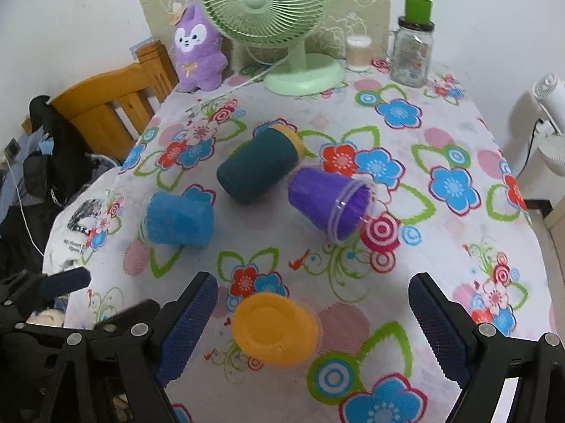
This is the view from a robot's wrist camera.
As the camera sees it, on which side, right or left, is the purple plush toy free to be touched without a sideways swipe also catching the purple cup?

Left

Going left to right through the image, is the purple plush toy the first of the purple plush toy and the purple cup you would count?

Yes

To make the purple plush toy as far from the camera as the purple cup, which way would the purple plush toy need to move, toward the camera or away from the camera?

Toward the camera

